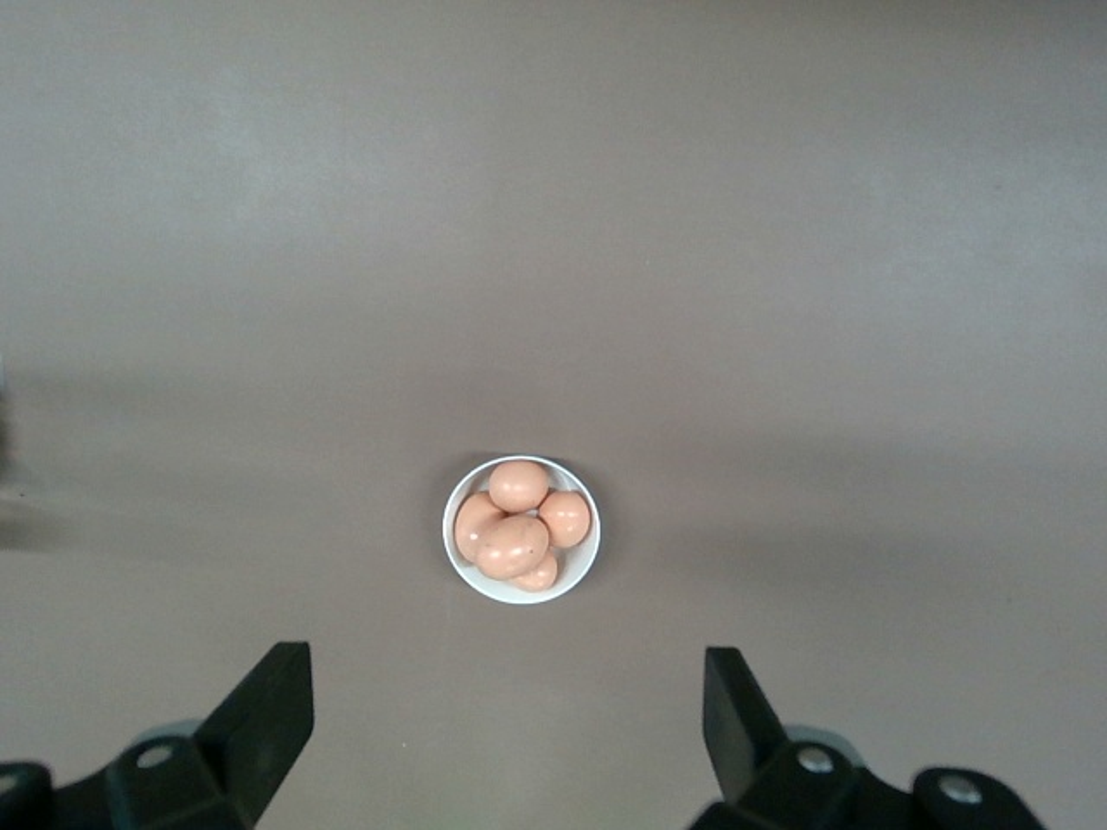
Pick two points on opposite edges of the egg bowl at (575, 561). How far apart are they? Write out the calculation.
Actual size ≈ 12.0 cm
Edge pixels: (443, 529), (599, 529)
Apparent size = 599 - 443 = 156 px
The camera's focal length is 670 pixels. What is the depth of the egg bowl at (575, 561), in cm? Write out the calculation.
Depth = focal length × actual size / apparent size = 670 × 12.0 / 156 = 51.5 cm
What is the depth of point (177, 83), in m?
0.491
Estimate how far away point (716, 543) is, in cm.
55.4
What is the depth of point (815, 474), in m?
0.541
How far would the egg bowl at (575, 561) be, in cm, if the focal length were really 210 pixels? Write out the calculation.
Depth = focal length × actual size / apparent size = 210 × 12.0 / 156 = 16.2 cm
